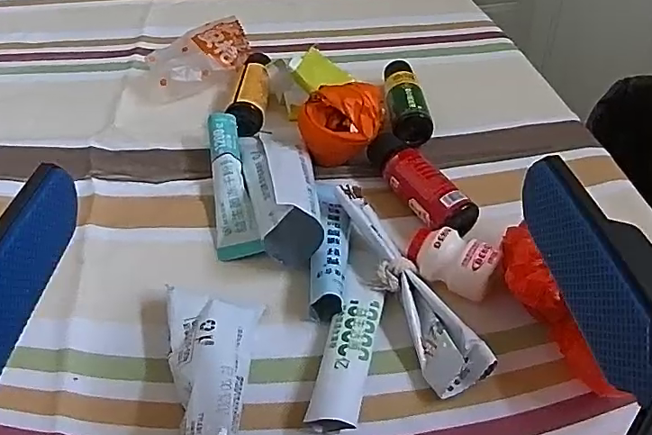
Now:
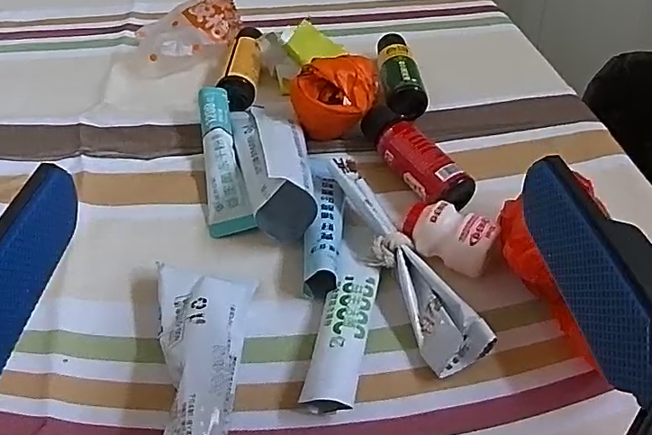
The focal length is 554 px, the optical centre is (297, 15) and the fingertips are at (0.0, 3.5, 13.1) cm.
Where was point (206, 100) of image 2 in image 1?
[215, 126]
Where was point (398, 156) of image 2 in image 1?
[403, 182]
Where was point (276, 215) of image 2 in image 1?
[283, 240]
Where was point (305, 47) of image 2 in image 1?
[313, 74]
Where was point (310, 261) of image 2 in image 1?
[316, 285]
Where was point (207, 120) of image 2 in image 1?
[216, 145]
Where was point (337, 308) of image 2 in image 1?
[342, 331]
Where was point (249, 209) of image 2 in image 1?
[257, 234]
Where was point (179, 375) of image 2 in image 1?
[188, 395]
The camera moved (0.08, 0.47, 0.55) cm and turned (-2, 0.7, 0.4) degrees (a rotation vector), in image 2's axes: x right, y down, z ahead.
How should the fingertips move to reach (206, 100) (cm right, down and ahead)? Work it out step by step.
In image 1: (215, 126)
Lens distortion: small
Without the rotation = (215, 126) rotated by (2, -0.7, -0.4) degrees = (209, 107)
Shift in y = 107 − 100 = 7 px, too small to triangulate
Depth by eye ≈ 29.2 cm
Right of the camera ≈ -4.9 cm
Down from the camera ≈ 4.6 cm
Offset = (right, down, depth) − fingertips = (-4.9, 4.6, 29.2) − (0.0, 3.5, 13.1) = (-4.9, 1.1, 16.1) cm
Between the fingers? no
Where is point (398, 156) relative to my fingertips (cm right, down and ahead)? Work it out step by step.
In image 1: (403, 182)
Lens distortion: small
Without the rotation = (403, 182) rotated by (2, -0.7, -0.4) degrees = (396, 160)
Shift in y = 160 − 156 = 4 px, too small to triangulate
Depth by eye ≈ 26.0 cm
Right of the camera ≈ 4.9 cm
Down from the camera ≈ 6.9 cm
Offset = (right, down, depth) − fingertips = (4.9, 6.9, 26.0) − (0.0, 3.5, 13.1) = (4.9, 3.4, 12.9) cm
Between the fingers? no
